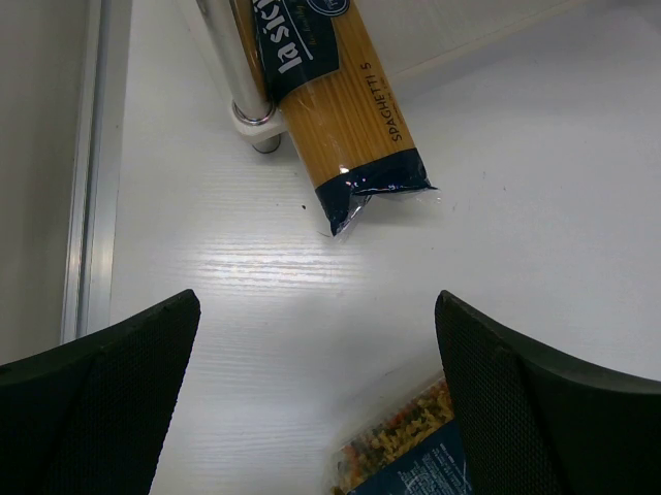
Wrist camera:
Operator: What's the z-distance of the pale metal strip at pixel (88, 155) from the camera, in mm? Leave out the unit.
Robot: 359
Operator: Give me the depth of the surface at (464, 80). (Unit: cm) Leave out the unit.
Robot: 36.7
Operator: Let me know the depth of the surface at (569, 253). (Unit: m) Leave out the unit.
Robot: 0.355
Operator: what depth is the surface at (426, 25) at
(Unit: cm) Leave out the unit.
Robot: 29.5
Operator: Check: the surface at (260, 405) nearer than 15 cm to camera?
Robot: no
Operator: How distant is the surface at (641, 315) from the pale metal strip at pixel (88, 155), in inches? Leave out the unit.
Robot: 20.1
